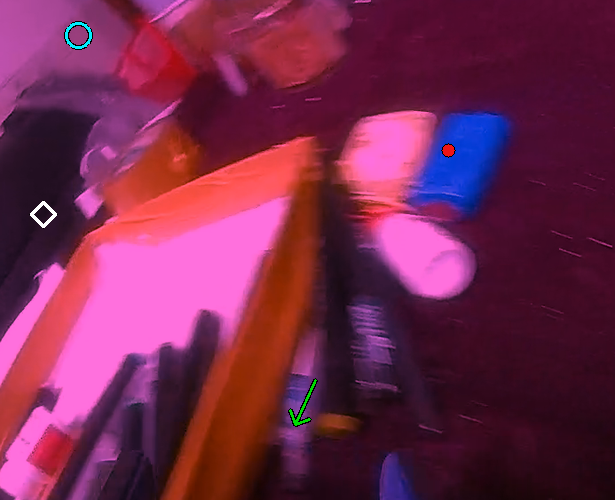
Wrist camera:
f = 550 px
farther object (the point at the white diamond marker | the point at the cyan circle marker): The point at the cyan circle marker
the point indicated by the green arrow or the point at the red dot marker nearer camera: The point indicated by the green arrow
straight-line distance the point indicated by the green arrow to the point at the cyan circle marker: 191 cm
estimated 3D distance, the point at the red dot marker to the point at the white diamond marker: 127 cm
